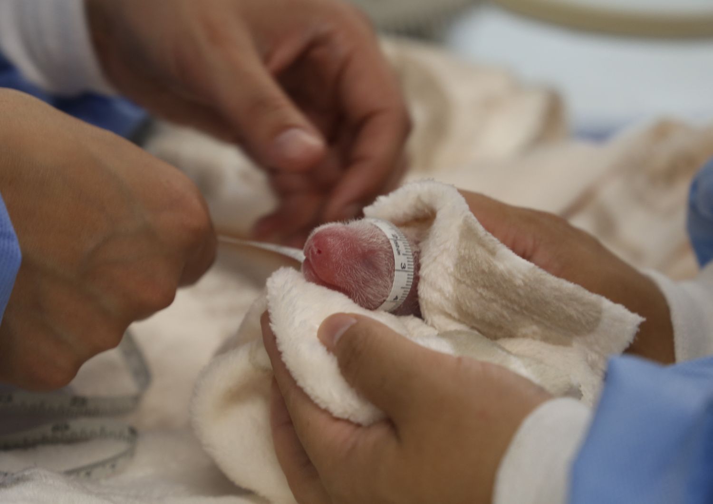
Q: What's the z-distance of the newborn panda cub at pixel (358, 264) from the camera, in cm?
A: 36.1cm.
